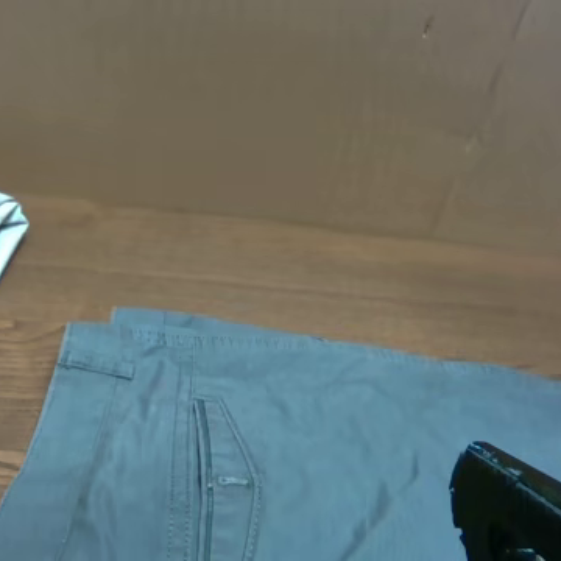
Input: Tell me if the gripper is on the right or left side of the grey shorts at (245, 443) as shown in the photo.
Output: left
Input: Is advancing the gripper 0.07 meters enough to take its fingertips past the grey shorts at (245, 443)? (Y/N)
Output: N
